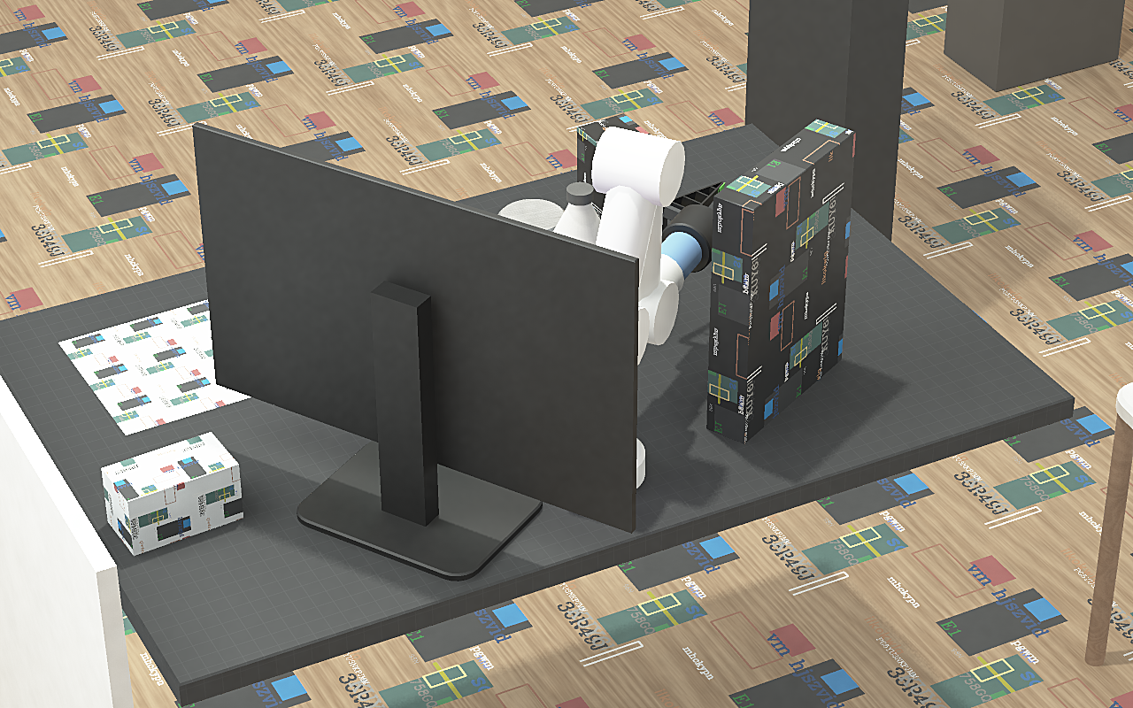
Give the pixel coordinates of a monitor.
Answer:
[422, 351]

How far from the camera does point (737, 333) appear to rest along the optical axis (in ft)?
9.488

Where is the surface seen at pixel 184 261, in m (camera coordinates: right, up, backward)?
(-0.669, 0.162, -4.791)

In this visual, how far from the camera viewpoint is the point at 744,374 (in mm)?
2914

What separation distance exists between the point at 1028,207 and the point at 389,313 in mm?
2459

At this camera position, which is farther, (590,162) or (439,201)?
(590,162)

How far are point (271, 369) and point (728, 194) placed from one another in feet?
1.683

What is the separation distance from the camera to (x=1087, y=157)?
508.1 centimetres

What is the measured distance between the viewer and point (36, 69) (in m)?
5.388

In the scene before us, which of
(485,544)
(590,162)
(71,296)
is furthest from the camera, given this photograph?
(71,296)

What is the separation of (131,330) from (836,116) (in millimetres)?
1374

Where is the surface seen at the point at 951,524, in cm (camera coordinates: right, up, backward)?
(58.5, -25.9, -415.4)

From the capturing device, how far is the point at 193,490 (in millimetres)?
2803

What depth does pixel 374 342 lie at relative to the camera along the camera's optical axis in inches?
107.59

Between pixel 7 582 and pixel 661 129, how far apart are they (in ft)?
8.092

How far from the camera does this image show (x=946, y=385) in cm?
305.6

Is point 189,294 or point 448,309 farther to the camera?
point 189,294

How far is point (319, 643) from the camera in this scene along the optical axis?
2.695 metres
